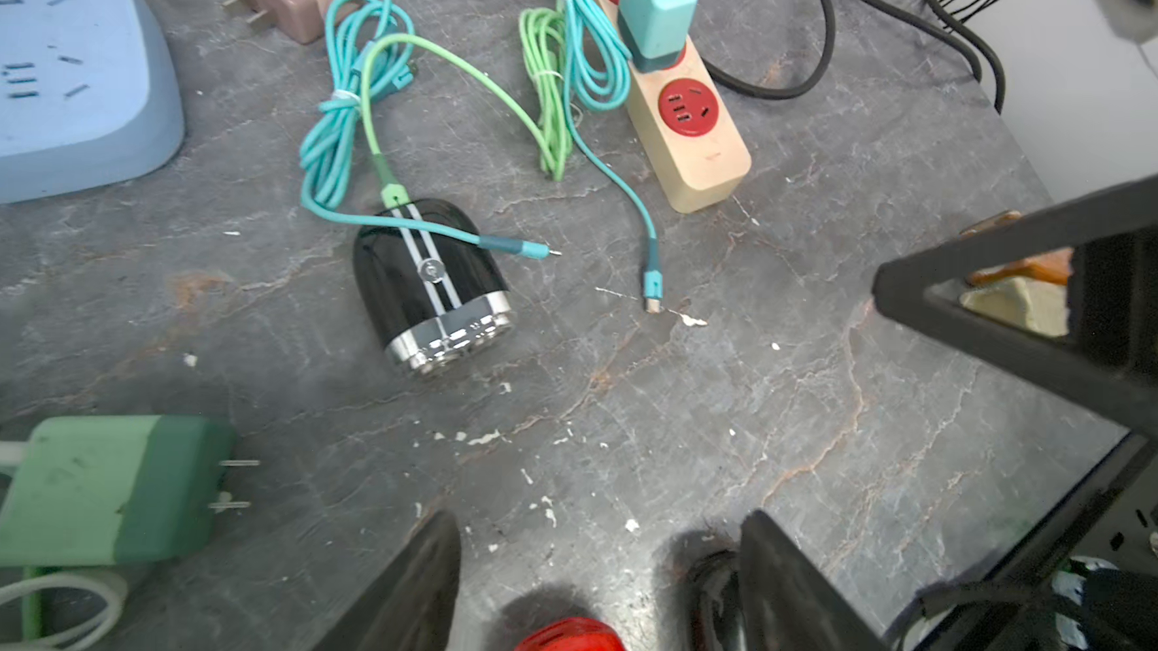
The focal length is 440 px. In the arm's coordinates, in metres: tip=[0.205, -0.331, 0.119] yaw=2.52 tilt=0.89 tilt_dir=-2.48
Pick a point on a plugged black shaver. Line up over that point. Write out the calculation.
Plugged black shaver: at (427, 281)
Where the gripper would land: (519, 491)
Offset right in the picture ≈ -0.049 m
Offset up in the picture ≈ 0.077 m
Picture right, in the arm's axes = (cos(yaw), sin(yaw)) = (cos(2.52), sin(2.52)) = (-0.813, 0.582)
Picture up, in the arm's axes = (-sin(yaw), cos(yaw)) = (-0.582, -0.813)
Move = offset right × picture right + offset up × picture up = -0.049 × (-0.813, 0.582) + 0.077 × (-0.582, -0.813) = (-0.005, -0.091) m
New position = tip + move = (0.205, -0.331) + (-0.005, -0.091) = (0.200, -0.422) m
Length of the move = √((-0.005)² + (-0.091)²) = 0.091 m
Lined up before moving (within 0.02 m)? 0.091 ≥ 0.02, so no
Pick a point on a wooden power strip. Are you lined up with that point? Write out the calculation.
Wooden power strip: at (705, 178)
Where the gripper would land: (519, 491)
Offset right in the picture ≈ 0.090 m
Offset up in the picture ≈ 0.151 m
Picture right, in the arm's axes = (cos(yaw), sin(yaw)) = (cos(2.52), sin(2.52)) = (-0.813, 0.582)
Picture up, in the arm's axes = (-sin(yaw), cos(yaw)) = (-0.582, -0.813)
Move = offset right × picture right + offset up × picture up = 0.090 × (-0.813, 0.582) + 0.151 × (-0.582, -0.813) = (-0.161, -0.070) m
New position = tip + move = (0.205, -0.331) + (-0.161, -0.070) = (0.044, -0.401) m
Length of the move = √((-0.161)² + (-0.070)²) = 0.176 m
Lined up (within 0.02 m)? 0.176 ≥ 0.02, so no
